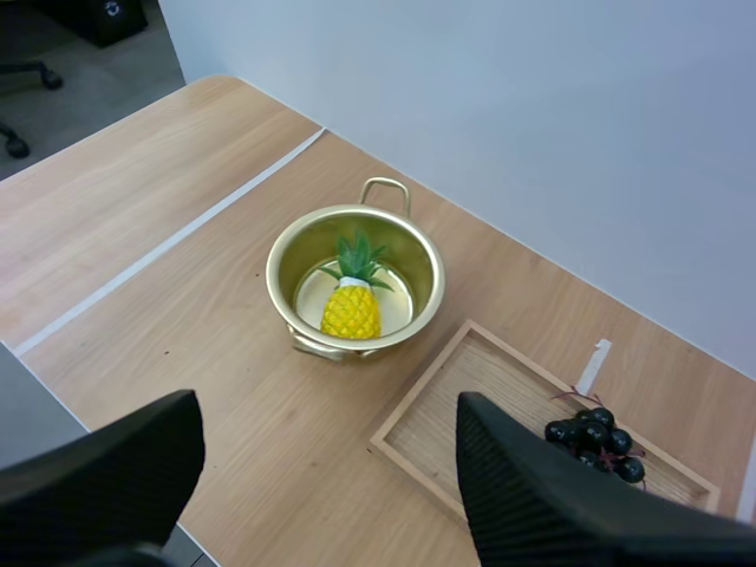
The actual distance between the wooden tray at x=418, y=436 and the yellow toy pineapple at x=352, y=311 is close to 5.0 inches.
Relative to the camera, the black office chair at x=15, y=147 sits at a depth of 58.1 inches.
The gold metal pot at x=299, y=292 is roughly 6.3 inches across.
